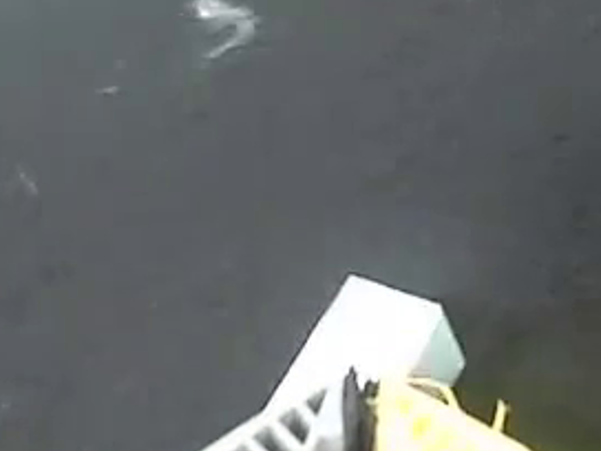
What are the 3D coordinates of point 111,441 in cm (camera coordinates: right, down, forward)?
(-3.1, 3.6, 17.3)

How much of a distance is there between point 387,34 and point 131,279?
0.070 meters

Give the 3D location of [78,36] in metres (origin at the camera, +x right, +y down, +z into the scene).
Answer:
(-0.052, -0.044, 0.241)

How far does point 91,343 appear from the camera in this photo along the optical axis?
0.187 metres

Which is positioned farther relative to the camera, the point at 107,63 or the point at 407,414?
the point at 107,63

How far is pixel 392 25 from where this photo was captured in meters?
0.203

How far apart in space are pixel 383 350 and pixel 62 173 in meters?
0.096

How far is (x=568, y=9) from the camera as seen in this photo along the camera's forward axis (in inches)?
7.37

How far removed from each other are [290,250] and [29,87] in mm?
89

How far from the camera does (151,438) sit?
0.170 meters

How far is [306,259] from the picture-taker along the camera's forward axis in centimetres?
17.8

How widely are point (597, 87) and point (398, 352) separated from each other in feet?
0.212

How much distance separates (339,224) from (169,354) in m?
0.037

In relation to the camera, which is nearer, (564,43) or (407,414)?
(407,414)

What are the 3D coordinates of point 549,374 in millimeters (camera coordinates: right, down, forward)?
(37, 22, 148)

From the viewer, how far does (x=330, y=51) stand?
206 mm

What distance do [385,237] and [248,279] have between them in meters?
0.026

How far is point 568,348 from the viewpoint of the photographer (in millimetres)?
149

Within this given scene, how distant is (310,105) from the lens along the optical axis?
0.200m

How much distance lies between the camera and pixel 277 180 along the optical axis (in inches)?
7.55
